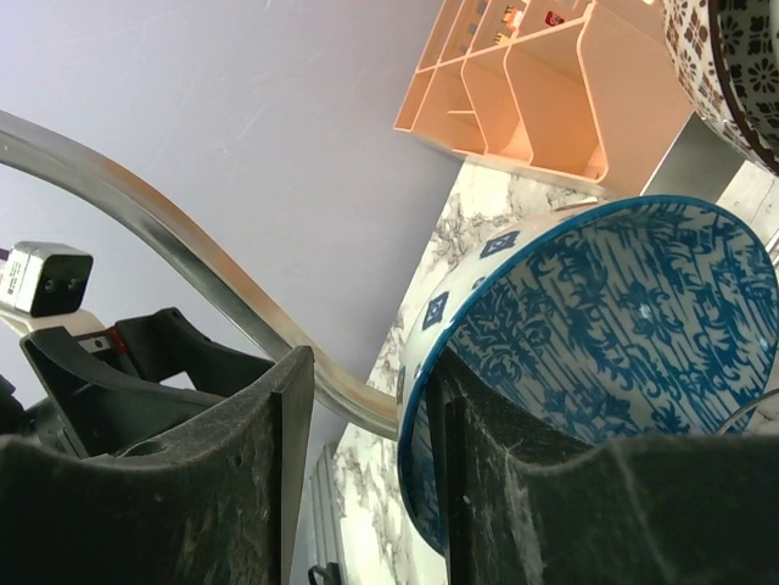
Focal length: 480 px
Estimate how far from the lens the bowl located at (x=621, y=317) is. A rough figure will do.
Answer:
Approx. 6in.
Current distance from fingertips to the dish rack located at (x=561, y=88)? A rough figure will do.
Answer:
Approx. 9in.
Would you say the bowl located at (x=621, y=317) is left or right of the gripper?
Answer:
Right.
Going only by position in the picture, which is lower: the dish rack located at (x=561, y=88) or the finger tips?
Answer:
The finger tips.
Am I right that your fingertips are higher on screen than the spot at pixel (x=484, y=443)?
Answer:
Yes.
